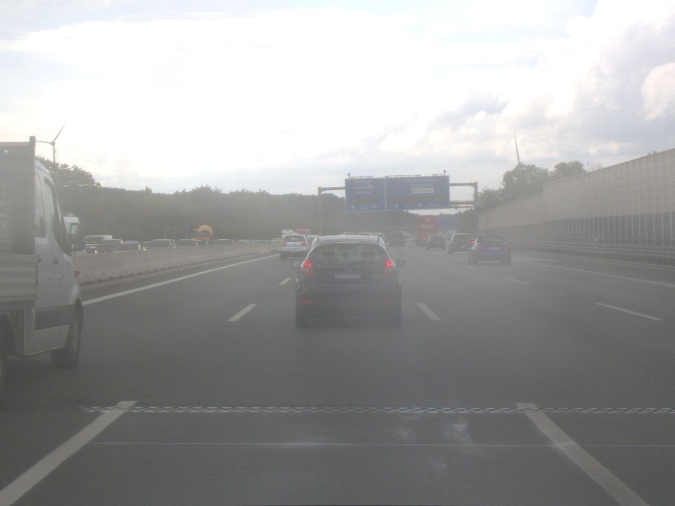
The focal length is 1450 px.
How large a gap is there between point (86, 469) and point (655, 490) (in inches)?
138

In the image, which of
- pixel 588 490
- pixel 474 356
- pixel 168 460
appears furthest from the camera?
pixel 474 356

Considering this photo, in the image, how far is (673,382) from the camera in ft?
47.4

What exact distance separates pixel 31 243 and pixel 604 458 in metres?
6.17

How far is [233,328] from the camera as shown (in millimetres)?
22515

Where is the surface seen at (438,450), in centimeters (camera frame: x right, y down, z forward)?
(69, 134, 989)

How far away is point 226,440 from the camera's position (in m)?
10.6

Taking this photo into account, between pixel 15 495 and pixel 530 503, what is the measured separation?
2938 millimetres

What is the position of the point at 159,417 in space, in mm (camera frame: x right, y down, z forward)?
(-1458, 1337, 11847)

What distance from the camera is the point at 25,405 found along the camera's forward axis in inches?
499

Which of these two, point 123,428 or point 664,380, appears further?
point 664,380

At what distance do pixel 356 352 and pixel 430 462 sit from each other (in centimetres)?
835

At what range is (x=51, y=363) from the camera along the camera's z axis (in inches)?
555

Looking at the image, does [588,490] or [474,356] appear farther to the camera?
[474,356]

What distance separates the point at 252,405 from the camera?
12.6 metres

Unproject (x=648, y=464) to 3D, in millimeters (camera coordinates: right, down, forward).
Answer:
(2064, 1398, 9595)

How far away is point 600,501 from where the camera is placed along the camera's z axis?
8.20 m

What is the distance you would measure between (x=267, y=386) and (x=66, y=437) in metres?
3.74

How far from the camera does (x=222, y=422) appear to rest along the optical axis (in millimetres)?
11318

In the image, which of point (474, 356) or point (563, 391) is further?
point (474, 356)

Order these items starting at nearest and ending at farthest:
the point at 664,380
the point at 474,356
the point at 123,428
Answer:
the point at 123,428 → the point at 664,380 → the point at 474,356

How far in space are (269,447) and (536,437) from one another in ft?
6.52

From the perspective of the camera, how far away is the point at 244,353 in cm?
1785
